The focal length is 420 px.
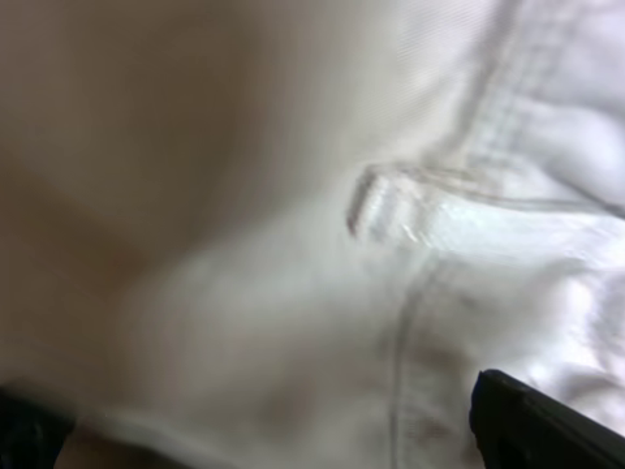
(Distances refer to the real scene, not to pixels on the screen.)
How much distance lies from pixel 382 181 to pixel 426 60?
30 millimetres

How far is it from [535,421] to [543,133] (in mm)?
65

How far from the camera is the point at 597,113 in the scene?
10.6 centimetres

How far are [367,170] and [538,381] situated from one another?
6.9 centimetres

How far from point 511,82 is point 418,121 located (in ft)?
0.08

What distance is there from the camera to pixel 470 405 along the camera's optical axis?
4.21 inches

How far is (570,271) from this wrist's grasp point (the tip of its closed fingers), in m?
0.08

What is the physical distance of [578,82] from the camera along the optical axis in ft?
0.34

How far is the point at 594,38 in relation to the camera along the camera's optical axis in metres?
0.10

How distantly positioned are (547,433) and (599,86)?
8.0 cm

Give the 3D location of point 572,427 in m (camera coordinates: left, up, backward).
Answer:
(-0.041, -0.031, -0.070)

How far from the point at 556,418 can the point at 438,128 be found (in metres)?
0.06

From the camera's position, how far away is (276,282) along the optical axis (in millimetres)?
97

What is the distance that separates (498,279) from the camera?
10.5cm

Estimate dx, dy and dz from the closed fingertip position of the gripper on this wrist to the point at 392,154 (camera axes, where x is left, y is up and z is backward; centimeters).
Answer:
(-2.8, 5.2, -0.4)

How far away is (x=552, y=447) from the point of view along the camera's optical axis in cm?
7.3

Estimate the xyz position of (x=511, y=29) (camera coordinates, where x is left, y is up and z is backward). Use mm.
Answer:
(-45, 47, -101)

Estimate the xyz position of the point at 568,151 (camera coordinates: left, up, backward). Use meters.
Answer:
(-0.061, 0.020, -0.106)

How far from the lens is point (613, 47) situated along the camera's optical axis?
0.344ft

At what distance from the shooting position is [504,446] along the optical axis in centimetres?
8.7
